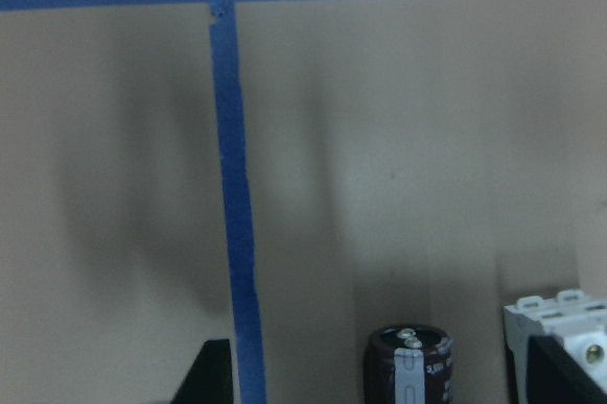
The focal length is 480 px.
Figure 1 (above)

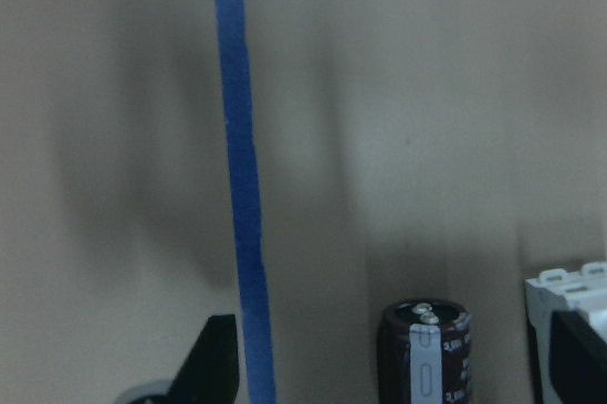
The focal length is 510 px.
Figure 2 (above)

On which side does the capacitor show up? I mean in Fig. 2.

Right.

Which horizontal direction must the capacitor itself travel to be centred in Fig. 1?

Left.

